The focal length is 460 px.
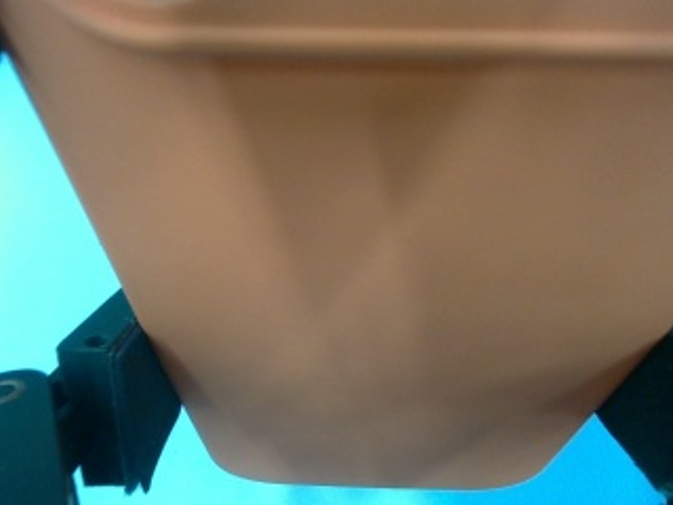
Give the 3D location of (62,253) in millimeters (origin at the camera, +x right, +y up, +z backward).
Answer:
(-112, 0, -183)

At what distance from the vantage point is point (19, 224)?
0.616 feet

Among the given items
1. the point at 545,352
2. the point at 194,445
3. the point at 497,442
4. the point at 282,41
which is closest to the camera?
the point at 282,41

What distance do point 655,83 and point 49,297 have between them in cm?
20.3

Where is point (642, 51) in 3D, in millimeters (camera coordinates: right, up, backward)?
(24, 16, -36)

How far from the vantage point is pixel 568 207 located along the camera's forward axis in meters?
0.047

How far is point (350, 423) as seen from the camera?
3.20 inches

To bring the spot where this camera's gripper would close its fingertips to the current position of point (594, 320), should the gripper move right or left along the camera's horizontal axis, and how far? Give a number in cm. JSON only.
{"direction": "right", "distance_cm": 2.5}

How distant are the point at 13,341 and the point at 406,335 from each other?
180 millimetres

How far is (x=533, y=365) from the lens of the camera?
6.6 centimetres

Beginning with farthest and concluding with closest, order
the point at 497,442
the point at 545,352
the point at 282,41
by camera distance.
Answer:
the point at 497,442 > the point at 545,352 > the point at 282,41

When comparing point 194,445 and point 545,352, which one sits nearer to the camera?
point 545,352

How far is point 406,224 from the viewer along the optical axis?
0.049 meters

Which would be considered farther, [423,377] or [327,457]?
[327,457]

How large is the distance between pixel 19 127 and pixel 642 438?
0.792ft

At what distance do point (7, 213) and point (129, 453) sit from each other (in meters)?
0.169

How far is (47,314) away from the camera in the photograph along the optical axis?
0.585 feet

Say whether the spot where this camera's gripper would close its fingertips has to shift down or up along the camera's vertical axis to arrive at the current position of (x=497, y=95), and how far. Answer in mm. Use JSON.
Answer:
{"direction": "up", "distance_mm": 21}

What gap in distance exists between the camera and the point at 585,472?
0.500 feet

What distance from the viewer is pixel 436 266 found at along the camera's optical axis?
0.053 m

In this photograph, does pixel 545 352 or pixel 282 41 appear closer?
pixel 282 41

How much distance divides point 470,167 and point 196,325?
1.68 inches

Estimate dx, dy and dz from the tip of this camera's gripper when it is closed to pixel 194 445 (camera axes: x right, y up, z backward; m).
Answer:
(-0.060, -0.062, -0.051)

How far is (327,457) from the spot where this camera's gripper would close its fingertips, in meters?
0.041

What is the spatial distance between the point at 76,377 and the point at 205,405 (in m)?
0.024

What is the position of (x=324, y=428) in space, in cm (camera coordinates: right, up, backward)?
(-0.2, -3.2, -8.3)

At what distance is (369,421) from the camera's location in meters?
0.080
